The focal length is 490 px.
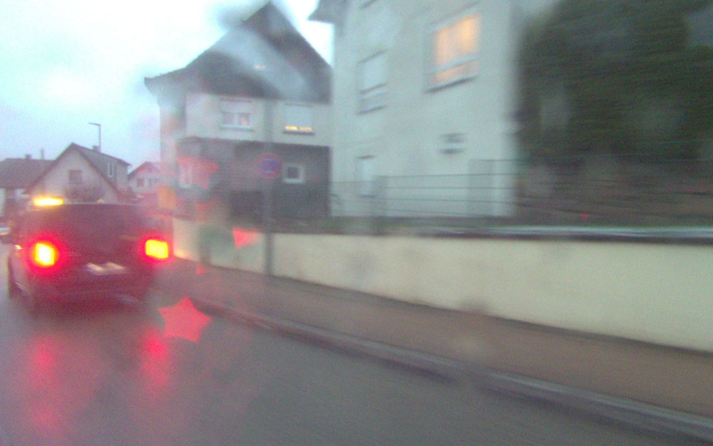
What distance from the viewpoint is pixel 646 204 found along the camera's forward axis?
712cm

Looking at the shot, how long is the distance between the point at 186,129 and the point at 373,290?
58.5 ft

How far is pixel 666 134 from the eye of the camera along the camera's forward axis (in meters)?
6.63

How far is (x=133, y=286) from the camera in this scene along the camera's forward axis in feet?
26.0

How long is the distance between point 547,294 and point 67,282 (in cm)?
670

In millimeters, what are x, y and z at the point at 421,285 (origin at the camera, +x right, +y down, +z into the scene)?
(1058, 970, 7908)

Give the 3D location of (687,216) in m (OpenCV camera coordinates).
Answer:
(4.67, -0.09, 6.64)

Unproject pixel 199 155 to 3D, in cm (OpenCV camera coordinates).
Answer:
(-512, -218, 1657)

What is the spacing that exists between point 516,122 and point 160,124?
77.0 ft

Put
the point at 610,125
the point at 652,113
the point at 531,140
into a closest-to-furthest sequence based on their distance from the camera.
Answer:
the point at 652,113 < the point at 610,125 < the point at 531,140

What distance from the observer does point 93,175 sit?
5340cm

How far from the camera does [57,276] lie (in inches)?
288

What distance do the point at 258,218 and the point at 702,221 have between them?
34.3 feet

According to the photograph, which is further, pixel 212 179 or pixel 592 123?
pixel 212 179

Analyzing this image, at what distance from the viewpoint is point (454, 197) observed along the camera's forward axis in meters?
10.4

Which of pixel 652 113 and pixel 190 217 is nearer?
pixel 652 113

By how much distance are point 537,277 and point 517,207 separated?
287 cm

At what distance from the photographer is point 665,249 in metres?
5.08

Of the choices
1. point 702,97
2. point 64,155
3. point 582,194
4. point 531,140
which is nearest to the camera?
point 702,97

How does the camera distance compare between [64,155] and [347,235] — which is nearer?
[347,235]

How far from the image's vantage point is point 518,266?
6472 mm

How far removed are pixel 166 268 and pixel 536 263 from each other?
573cm

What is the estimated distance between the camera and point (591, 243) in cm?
571
